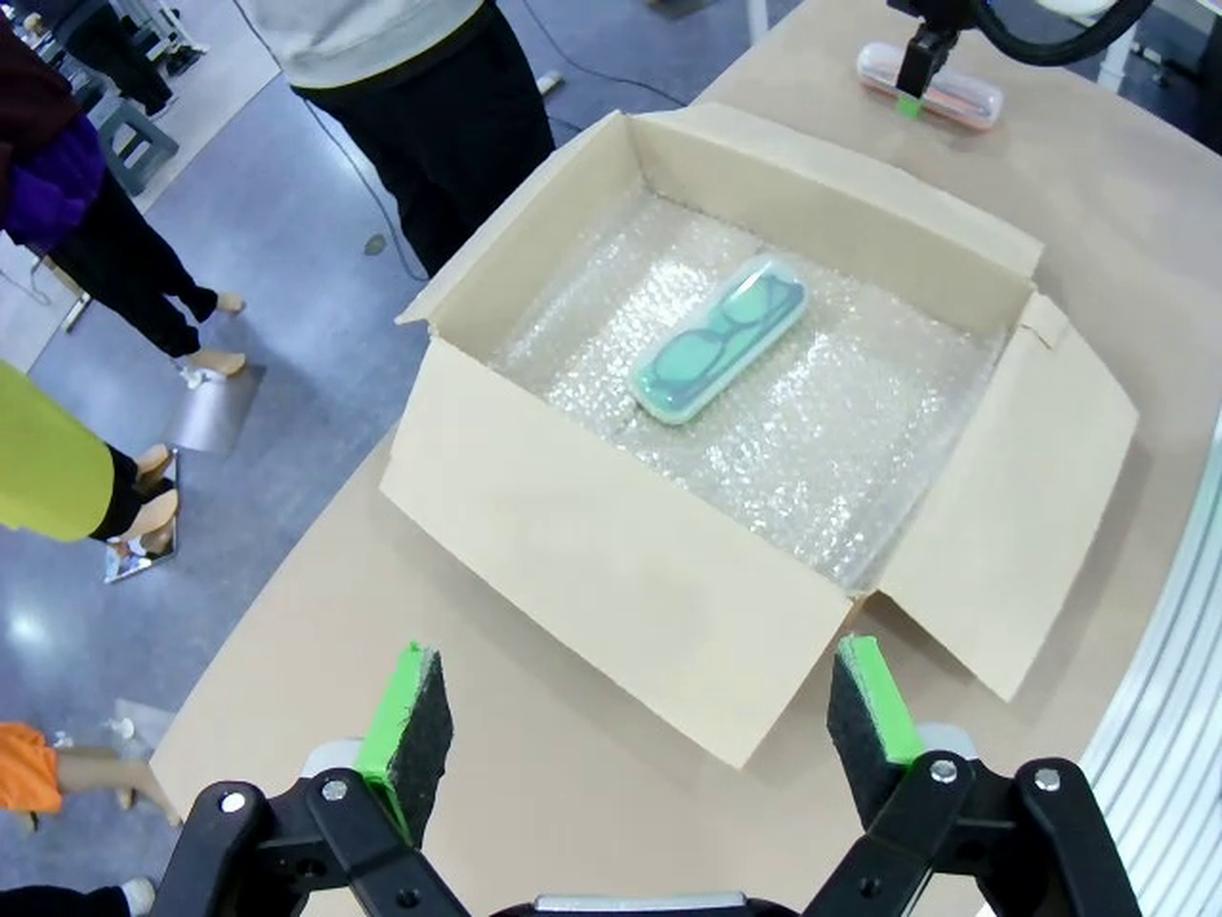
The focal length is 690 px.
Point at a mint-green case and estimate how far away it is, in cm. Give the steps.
Location: (757, 304)
Opposite edges: (695, 314), (744, 368)
Apparent size = √((744 − 695)² + (368 − 314)²) = 73 px
Real size ≈ 5.7 cm
Distance from the camera = focal length × real size ÷ apparent size = 690 × 5.7 ÷ 73 = 53.9 cm
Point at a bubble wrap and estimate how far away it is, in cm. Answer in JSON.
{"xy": [821, 447], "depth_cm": 48.9}
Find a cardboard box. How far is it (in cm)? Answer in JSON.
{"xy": [707, 621], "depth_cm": 39.4}
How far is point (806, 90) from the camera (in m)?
0.648
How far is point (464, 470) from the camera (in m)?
0.471
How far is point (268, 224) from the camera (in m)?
2.112
